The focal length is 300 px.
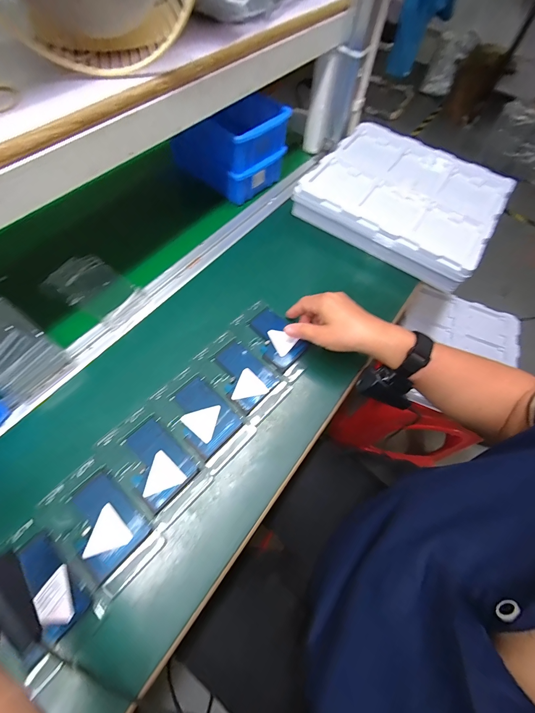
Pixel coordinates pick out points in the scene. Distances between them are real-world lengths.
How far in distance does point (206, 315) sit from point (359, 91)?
1.731 ft

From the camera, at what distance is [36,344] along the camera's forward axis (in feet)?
1.181

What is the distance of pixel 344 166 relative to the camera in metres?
0.558

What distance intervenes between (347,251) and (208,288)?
27.0 centimetres

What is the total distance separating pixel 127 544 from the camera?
30.8cm

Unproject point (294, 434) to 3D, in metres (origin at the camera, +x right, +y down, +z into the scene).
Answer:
(0.035, 0.104, 0.395)

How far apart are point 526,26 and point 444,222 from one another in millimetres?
2202

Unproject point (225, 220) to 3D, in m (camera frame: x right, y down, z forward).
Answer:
(-0.084, -0.271, 0.593)

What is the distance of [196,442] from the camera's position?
0.361m

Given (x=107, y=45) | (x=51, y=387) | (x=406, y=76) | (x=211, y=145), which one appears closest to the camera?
(x=107, y=45)

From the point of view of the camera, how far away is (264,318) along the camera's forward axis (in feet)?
1.477

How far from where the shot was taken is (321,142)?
638 millimetres

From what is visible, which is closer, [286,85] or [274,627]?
[274,627]

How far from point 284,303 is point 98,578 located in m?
0.491

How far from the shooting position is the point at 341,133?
2.057ft

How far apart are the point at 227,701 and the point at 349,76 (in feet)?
3.256

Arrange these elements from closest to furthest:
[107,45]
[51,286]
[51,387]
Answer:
[107,45] < [51,387] < [51,286]

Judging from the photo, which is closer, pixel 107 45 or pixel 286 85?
pixel 107 45

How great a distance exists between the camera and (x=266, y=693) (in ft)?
1.242

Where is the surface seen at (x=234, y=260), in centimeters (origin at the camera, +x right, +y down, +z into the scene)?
(-6.2, -18.2, 57.0)

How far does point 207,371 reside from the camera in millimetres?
402

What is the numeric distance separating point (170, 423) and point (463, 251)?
0.566 metres

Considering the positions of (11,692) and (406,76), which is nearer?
(11,692)
